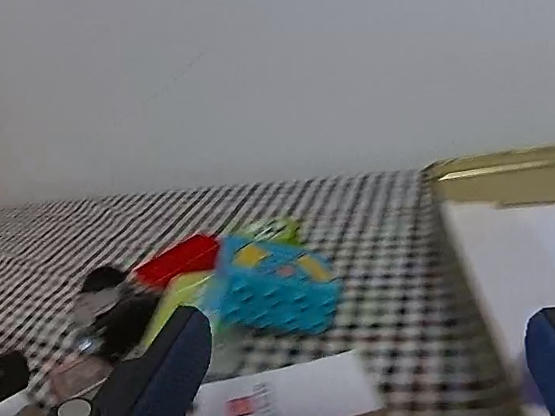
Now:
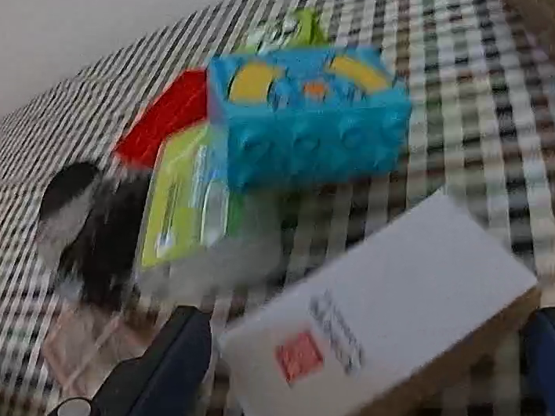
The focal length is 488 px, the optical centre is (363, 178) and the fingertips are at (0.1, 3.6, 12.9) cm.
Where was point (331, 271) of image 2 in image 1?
[270, 373]
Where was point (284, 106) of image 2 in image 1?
[264, 274]
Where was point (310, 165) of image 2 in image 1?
[271, 314]
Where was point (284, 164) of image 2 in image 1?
[256, 309]
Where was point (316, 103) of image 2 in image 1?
[283, 278]
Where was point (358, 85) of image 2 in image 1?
[311, 275]
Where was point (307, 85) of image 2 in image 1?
[281, 266]
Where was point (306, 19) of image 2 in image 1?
[291, 224]
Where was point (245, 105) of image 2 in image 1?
[241, 268]
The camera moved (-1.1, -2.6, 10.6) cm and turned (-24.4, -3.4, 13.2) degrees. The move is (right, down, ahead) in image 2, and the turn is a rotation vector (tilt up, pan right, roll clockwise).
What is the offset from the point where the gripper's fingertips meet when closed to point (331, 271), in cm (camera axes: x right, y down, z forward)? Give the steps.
In image 1: (270, 373)
Lens distortion: too large to triangulate
Depth ~ 12.7 cm
Right of the camera = (x - centre x) * depth / focal length = (331 - 363) * 12.7 / 488 = -0.8 cm
Down from the camera = (y - centre y) * depth / focal length = (271 - 178) * 12.7 / 488 = 2.4 cm
From the fingertips = (right, down, depth) - fingertips = (-0.8, 2.4, 12.7) - (0.1, 3.6, 12.9) = (-0.9, -1.2, -0.2) cm
If I closed now, would that point be between the fingertips? maybe
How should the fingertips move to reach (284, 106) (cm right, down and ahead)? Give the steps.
In image 1: (264, 274)
Lens distortion: too large to triangulate
Depth ~ 14.6 cm
Right of the camera = (x - centre x) * depth / focal length = (284 - 363) * 14.6 / 488 = -2.4 cm
Down from the camera = (y - centre y) * depth / focal length = (106 - 178) * 14.6 / 488 = -2.2 cm
From the fingertips = (right, down, depth) - fingertips = (-2.4, -2.2, 14.6) - (0.1, 3.6, 12.9) = (-2.5, -5.8, 1.7) cm
If I closed now, would that point be between the fingertips? no
